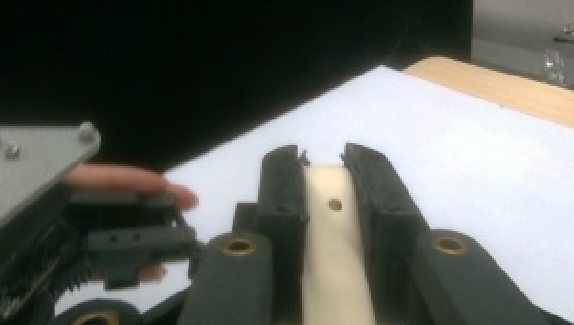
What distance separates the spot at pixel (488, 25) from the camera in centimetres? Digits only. 219.1
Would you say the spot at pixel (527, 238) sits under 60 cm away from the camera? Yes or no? yes
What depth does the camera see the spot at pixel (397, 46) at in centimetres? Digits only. 153.3
